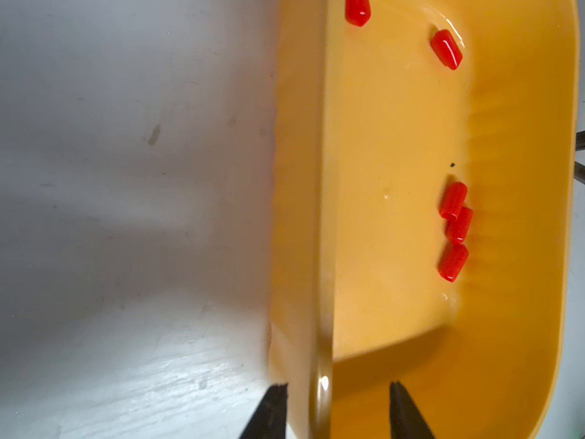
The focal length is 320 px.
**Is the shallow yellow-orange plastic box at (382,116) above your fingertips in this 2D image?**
Yes.

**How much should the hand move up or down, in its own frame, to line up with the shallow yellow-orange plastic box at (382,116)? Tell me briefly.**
Approximately 55 mm up.

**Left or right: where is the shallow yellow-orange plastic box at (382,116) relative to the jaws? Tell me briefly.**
My answer: right.

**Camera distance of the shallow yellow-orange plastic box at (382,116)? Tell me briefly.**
Its depth is about 175 mm.

